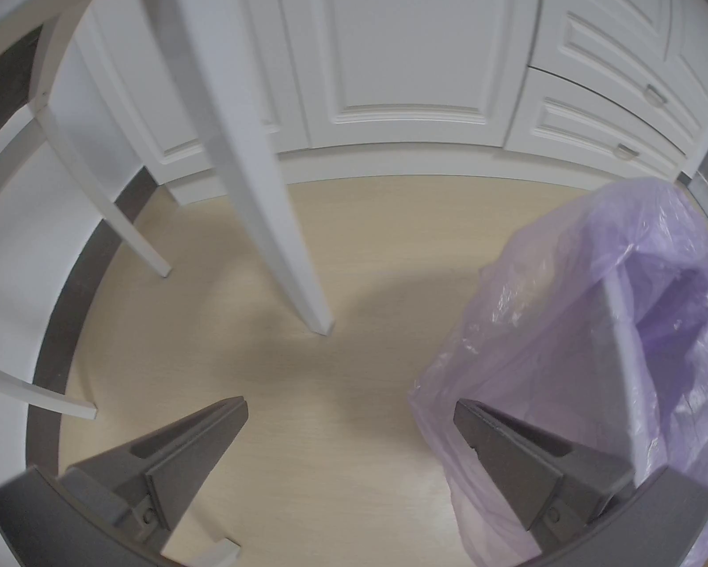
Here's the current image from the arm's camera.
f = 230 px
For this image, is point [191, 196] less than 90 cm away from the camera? Yes
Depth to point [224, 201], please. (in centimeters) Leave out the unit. 49.3
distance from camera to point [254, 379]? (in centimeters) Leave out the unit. 28.1
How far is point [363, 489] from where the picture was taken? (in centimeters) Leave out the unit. 20.2
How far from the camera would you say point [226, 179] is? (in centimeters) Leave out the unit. 10.8
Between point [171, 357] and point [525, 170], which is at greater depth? point [525, 170]
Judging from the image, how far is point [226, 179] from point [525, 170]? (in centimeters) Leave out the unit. 62.2
